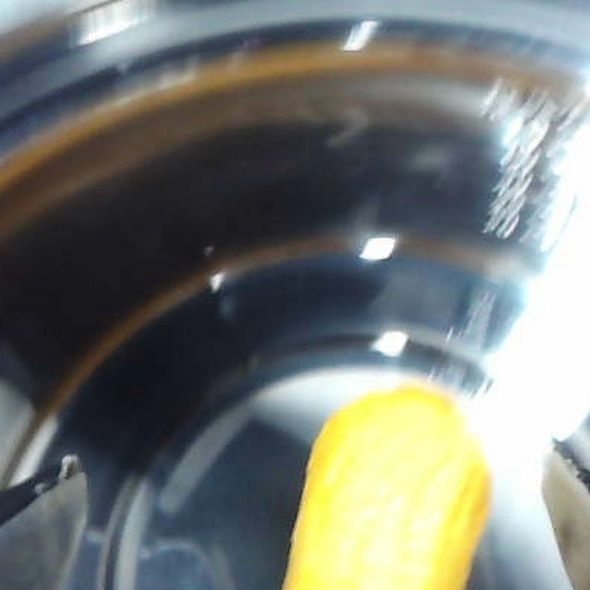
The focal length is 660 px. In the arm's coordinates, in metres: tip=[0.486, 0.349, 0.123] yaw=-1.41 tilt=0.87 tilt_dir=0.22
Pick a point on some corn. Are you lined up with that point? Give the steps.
Corn: pixel (382, 530)
Where the gripper would land if lowered straight down: (320, 477)
Error right in the image ~ 0.011 m
Error up in the image ~ -0.011 m
Image right, in the arm's axes = (cos(yaw), sin(yaw)) = (cos(-1.41), sin(-1.41)) = (0.160, -0.987)
Image up, in the arm's axes = (-sin(yaw), cos(yaw)) = (0.987, 0.160)
Move = error right * image right + error up * image up = 0.011 * (0.160, -0.987) + (-0.011) * (0.987, 0.160) = (-0.009, -0.013) m
Goal = tip + move = (0.486, 0.349) + (-0.009, -0.013) = (0.477, 0.336) m
Distance to move = sqrt((-0.009)**2 + (-0.013)**2) = 0.016 m
Lined up (within 0.02 m)? 0.016 < 0.02, so yes
